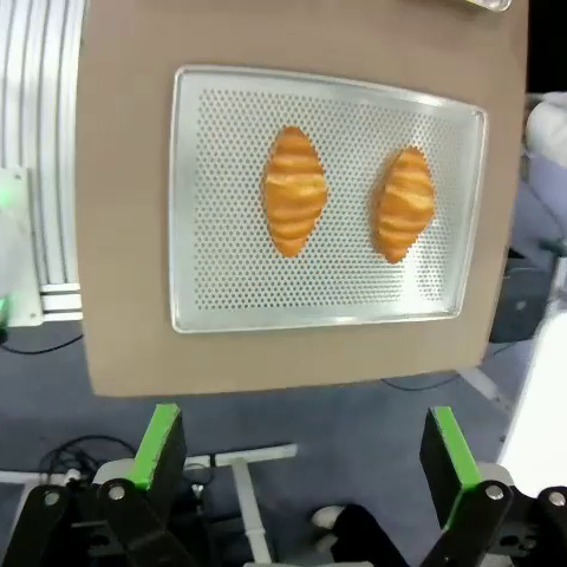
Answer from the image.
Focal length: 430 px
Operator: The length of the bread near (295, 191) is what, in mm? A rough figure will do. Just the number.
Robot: 144
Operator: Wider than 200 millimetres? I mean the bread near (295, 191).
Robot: No
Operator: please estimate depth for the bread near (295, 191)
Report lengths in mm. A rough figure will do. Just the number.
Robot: 450
